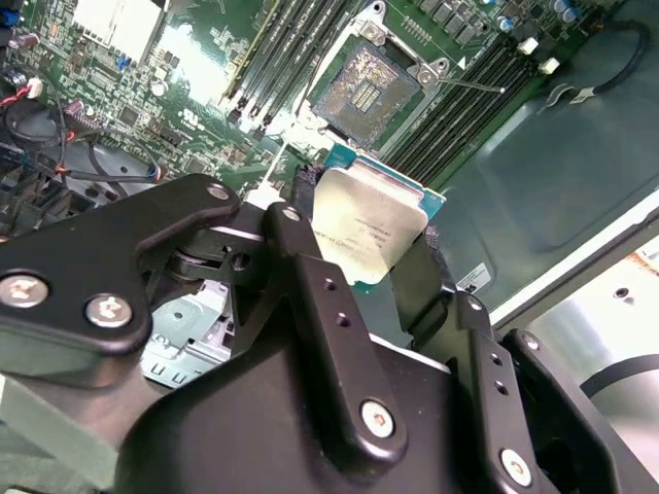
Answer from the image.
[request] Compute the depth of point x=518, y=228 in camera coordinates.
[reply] 0.227 m.
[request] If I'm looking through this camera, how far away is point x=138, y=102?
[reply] 0.291 m.
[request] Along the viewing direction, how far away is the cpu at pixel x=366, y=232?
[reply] 0.152 m.
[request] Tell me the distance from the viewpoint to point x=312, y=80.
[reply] 0.275 m.
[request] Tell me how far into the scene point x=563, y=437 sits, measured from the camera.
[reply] 0.092 m.
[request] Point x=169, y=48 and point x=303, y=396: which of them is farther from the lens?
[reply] Point x=169, y=48.
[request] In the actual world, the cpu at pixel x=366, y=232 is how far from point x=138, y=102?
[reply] 0.227 m.
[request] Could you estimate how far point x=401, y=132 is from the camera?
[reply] 0.295 m.
